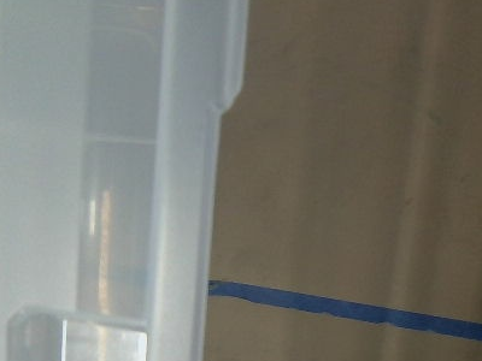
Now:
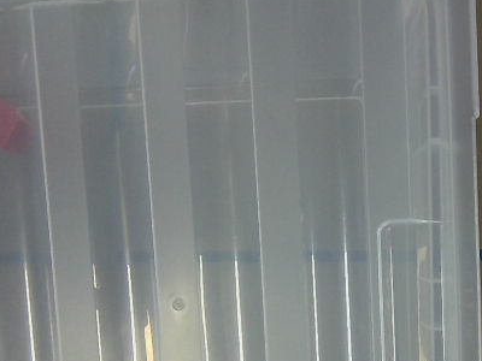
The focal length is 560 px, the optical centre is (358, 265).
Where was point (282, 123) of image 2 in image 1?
out of view
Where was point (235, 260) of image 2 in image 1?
out of view
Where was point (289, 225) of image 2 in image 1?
out of view
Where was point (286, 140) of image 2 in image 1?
out of view
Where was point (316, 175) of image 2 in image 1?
out of view
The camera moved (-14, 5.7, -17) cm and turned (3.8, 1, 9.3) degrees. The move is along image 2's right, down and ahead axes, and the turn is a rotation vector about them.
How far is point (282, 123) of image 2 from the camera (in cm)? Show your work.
In image 1: out of view, so can't triangulate
Estimated depth: about 35.7 cm
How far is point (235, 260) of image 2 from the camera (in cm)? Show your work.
In image 1: out of view, so can't triangulate
Estimated depth: about 36.8 cm
